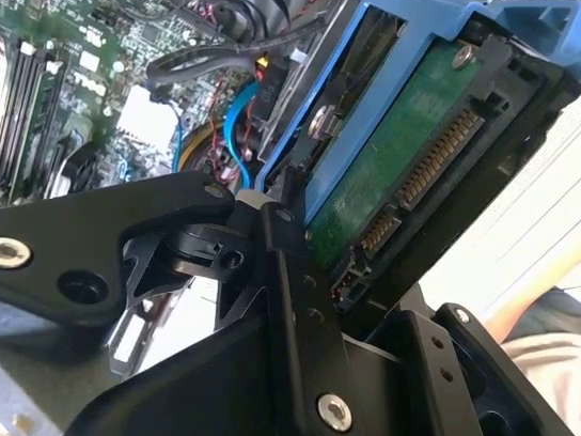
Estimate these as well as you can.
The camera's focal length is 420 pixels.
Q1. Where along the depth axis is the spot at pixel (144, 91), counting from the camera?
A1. 14.2 in

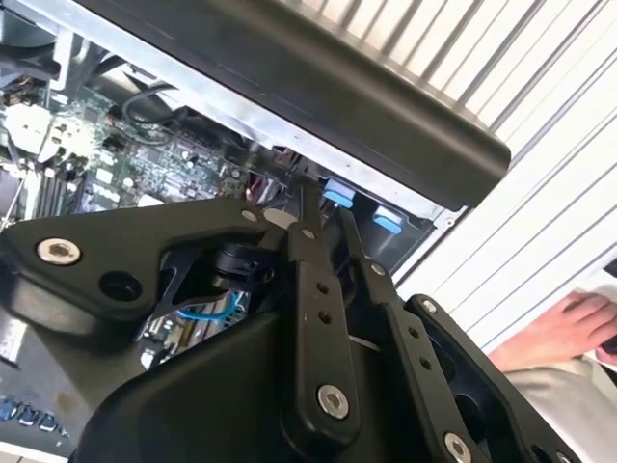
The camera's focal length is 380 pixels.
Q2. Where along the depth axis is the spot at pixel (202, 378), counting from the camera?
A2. 2.6 in

